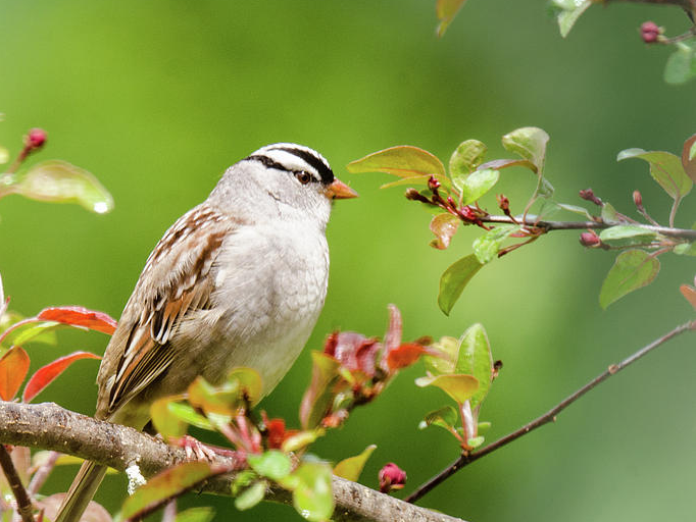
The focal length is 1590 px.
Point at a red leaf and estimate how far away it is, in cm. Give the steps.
Pixel: (52, 372)
Opposite edges: (23, 393), (88, 351)
Size in pixels = √((88 − 23)² + (393 − 351)²) = 77 px
True size ≈ 2.4 cm
Distance from the camera = focal length × true size / size in pixels = 1590 × 2.4 / 77 = 49.6 cm
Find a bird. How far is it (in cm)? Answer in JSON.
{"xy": [217, 299], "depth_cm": 57.6}
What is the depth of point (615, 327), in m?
0.840
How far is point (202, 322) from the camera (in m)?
0.574
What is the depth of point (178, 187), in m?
0.738
